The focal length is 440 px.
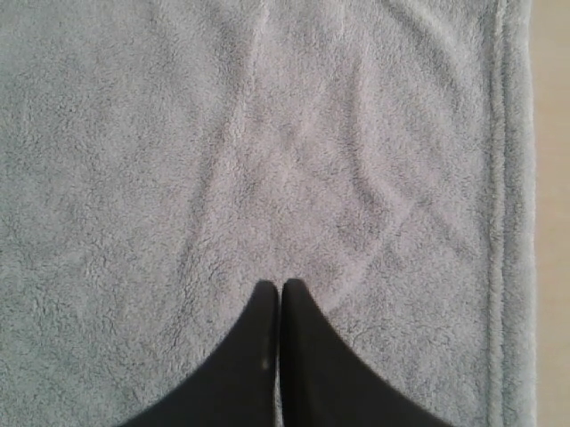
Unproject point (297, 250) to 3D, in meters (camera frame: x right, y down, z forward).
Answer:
(0.007, 0.027, 0.223)

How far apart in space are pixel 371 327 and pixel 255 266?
0.065 meters

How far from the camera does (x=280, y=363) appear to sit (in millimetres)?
102

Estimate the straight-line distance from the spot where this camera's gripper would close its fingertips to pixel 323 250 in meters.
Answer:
0.106

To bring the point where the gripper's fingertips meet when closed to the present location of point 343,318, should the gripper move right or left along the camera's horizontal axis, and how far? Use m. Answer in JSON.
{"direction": "right", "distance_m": 0.030}

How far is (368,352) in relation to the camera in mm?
213

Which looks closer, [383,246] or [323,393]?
[323,393]

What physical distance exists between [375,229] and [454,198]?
0.152 ft

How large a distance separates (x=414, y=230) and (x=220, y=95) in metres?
0.128

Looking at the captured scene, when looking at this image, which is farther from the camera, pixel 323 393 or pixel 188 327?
pixel 188 327

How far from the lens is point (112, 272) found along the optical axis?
0.709 ft

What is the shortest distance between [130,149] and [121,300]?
78mm

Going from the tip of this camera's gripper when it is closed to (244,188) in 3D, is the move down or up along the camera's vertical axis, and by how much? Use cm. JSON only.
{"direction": "up", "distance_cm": 3.7}

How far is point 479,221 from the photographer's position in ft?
0.759

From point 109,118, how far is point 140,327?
0.111 metres

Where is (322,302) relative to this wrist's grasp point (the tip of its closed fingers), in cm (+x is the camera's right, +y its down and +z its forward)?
(2.0, 2.0, 9.7)

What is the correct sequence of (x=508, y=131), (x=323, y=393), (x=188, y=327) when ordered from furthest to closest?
(x=508, y=131), (x=188, y=327), (x=323, y=393)

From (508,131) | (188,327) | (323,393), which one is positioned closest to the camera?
(323,393)

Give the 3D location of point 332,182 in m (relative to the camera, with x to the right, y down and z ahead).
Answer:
(0.026, -0.008, 0.234)

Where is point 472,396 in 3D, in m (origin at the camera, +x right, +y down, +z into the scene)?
(0.089, 0.095, 0.210)

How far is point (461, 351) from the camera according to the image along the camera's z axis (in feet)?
0.705

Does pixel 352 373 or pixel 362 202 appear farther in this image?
pixel 362 202

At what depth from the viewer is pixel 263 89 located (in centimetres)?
24.5

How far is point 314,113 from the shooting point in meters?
0.243

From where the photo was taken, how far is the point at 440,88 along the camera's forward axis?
0.820 feet

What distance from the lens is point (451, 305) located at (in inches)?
8.67

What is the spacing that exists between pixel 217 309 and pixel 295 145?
9.4 cm
